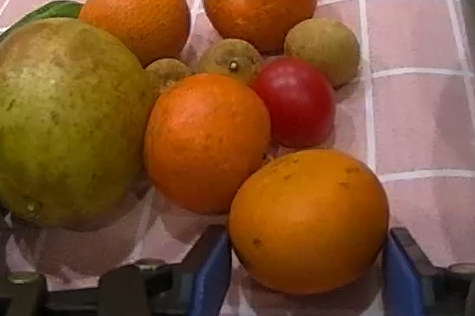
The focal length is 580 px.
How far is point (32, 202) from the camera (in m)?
0.168
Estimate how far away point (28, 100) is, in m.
0.162
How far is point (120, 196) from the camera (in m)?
0.185
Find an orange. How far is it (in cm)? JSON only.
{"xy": [310, 219], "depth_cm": 13.3}
